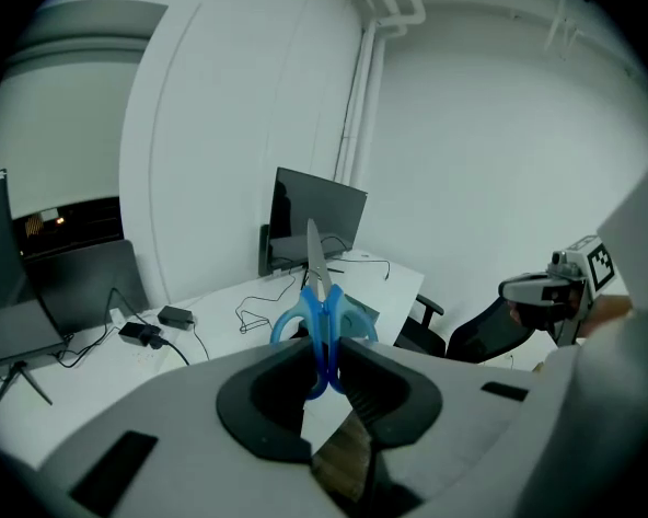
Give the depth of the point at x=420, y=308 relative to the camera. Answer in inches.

51.0 inches

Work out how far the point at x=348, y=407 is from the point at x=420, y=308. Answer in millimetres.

1282 millimetres

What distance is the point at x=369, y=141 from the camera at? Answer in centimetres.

108.3 centimetres

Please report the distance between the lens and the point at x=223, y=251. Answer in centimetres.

63.4 centimetres

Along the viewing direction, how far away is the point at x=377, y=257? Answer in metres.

1.305 metres

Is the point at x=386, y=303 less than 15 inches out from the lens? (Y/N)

N

